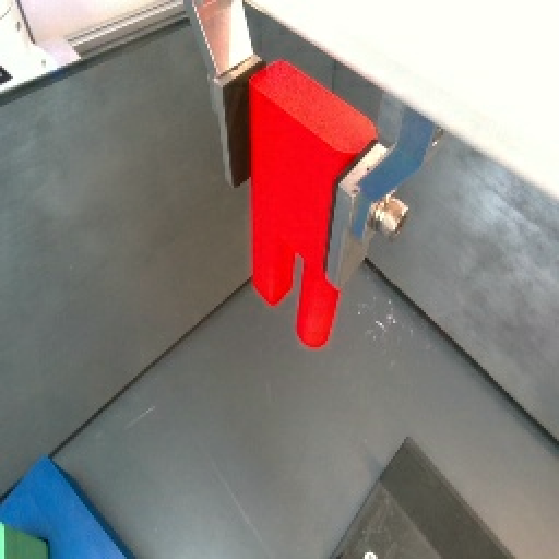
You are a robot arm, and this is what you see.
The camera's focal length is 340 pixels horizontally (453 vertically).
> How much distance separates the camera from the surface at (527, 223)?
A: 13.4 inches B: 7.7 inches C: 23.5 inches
A
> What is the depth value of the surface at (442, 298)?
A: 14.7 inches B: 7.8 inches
A
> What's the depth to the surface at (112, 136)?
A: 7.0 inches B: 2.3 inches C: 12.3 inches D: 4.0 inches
C
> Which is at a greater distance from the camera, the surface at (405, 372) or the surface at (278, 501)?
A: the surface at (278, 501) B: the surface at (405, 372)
B
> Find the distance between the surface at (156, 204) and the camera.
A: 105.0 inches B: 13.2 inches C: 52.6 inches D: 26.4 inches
B
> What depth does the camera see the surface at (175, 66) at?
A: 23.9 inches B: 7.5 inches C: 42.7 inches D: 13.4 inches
D
